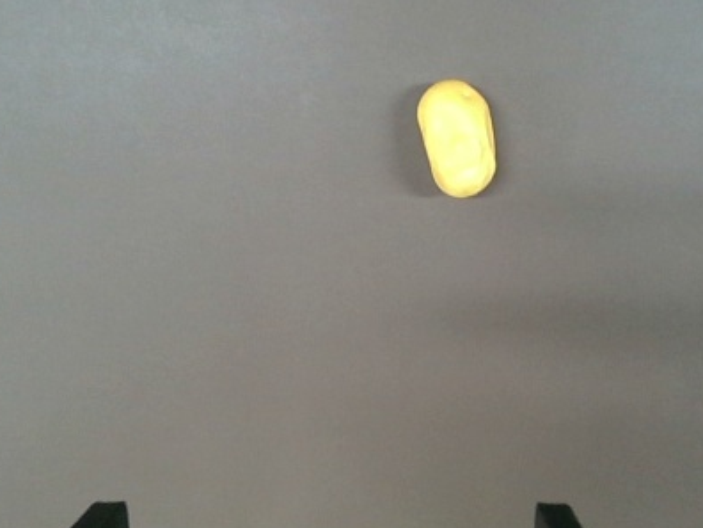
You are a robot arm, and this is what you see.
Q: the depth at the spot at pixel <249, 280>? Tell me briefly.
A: The depth is 63.0 cm.
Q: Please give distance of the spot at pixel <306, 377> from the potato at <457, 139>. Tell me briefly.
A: My estimate is 26.4 cm.
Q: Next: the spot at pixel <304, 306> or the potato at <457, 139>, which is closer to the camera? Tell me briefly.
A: The potato at <457, 139> is nearer the lens.
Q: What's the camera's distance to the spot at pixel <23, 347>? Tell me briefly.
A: 66.3 cm, roughly.
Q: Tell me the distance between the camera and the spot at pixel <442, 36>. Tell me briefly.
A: 56.9 cm, roughly.
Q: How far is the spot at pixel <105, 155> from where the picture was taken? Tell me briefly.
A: 61.4 cm or so.
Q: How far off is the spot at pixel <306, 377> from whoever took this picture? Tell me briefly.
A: Roughly 64.9 cm from the viewpoint.
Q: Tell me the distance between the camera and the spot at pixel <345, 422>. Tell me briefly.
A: That's 65.7 cm.
